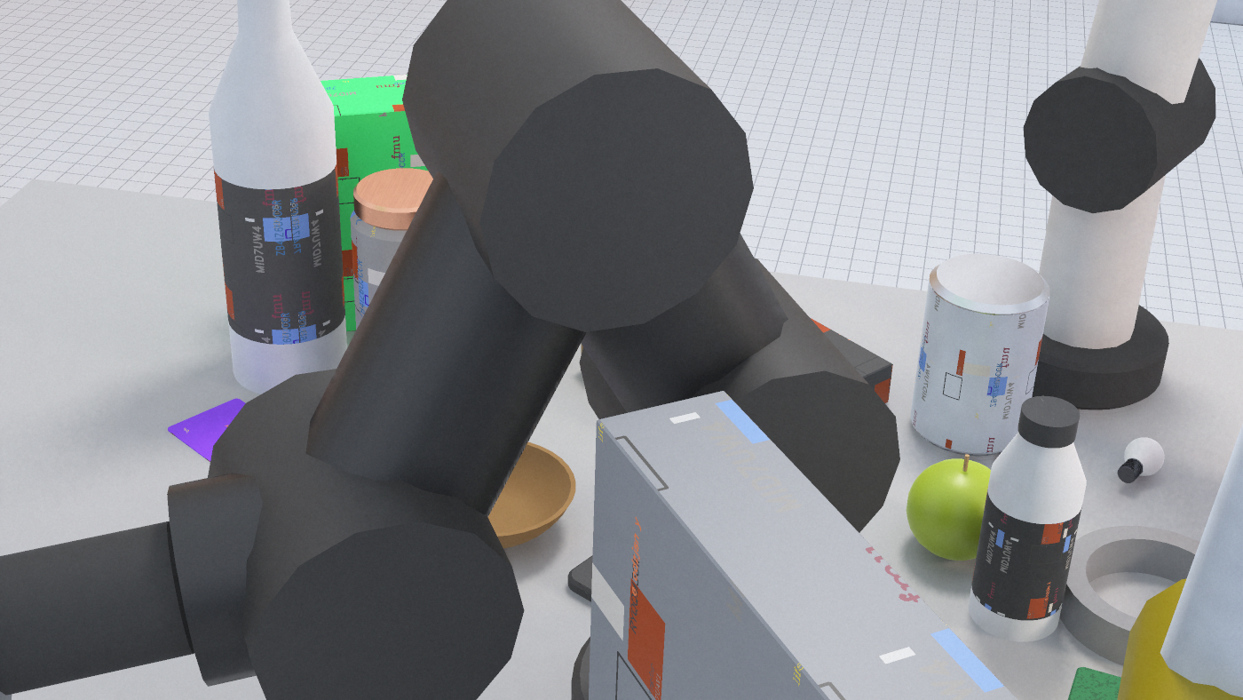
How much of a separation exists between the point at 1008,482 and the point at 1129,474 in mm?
192

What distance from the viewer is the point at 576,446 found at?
1.12 meters

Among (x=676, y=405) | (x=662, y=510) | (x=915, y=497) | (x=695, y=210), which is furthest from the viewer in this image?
(x=915, y=497)

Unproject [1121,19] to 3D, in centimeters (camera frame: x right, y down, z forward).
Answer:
(30.0, -19.8, 106.5)

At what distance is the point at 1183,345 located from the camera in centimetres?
125.3

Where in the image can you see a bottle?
(1029, 525)

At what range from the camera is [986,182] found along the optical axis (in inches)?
128.86

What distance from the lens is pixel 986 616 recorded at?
97.3cm

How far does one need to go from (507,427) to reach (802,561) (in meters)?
0.19

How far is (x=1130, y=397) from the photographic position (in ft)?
3.85

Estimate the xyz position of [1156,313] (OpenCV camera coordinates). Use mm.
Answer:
(865, -60, 2869)

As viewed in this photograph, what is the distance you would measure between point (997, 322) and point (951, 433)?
8.5cm

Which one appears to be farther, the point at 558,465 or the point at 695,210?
the point at 558,465

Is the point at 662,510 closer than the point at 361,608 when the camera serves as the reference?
Yes

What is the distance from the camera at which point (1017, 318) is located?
3.513ft

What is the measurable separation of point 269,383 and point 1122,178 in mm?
555

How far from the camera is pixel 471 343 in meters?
0.68

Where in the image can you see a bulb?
(1141, 459)

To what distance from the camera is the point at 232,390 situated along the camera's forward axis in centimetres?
116.4
